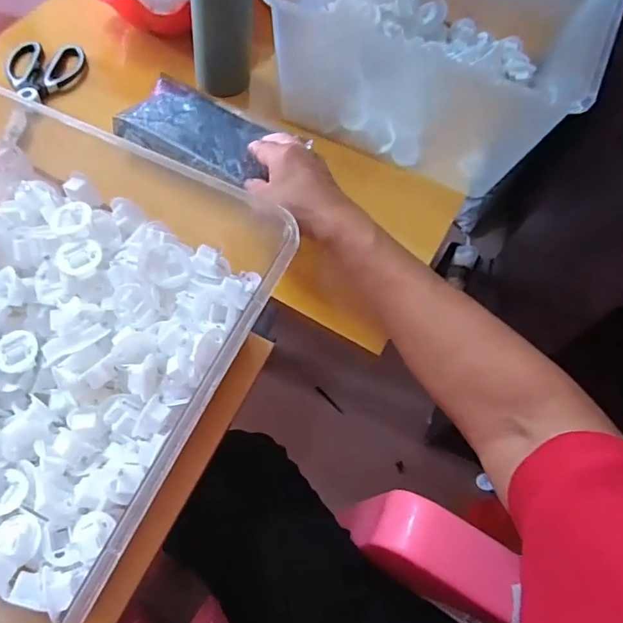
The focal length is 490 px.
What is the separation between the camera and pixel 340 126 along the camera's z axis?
0.551m

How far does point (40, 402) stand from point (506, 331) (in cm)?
32.9

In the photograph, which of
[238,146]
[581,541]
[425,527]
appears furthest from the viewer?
[238,146]

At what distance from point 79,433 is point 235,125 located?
35.2cm

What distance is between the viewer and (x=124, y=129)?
0.499 meters

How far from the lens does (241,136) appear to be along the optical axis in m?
0.510

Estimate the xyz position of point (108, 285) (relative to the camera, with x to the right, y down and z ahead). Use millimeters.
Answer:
(-154, -19, 353)

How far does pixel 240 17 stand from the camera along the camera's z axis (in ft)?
1.724

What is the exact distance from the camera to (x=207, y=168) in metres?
0.490

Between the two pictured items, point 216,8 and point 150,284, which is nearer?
point 150,284

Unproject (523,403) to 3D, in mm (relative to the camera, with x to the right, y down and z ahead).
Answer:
(127, 57, 327)

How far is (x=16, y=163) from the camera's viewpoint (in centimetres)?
38.1

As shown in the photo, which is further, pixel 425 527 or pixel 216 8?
pixel 216 8

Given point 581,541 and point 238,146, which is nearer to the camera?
point 581,541

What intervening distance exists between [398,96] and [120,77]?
366mm

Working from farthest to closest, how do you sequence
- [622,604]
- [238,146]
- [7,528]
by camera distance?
[238,146], [7,528], [622,604]

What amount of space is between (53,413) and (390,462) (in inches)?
27.64

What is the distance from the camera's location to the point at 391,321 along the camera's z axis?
0.384m

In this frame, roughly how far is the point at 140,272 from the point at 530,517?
282 mm

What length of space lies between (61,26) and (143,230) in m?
0.445

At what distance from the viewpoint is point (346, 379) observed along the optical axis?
94.7 centimetres

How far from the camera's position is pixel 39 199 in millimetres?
372

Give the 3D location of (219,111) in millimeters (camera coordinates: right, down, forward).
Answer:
(-103, -216, 529)
